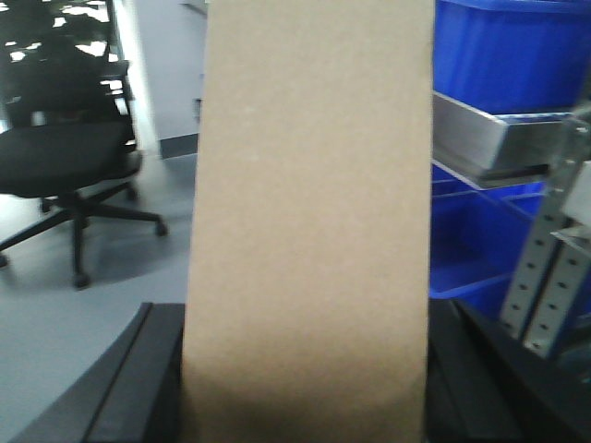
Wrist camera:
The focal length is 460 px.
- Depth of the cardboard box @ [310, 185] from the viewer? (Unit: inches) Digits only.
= 3.4
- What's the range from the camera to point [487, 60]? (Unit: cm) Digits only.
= 66.2
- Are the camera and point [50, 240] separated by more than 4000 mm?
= No
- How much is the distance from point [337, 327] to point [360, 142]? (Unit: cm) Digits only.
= 3.5
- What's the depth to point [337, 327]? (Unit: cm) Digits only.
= 8.4
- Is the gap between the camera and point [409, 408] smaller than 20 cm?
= Yes
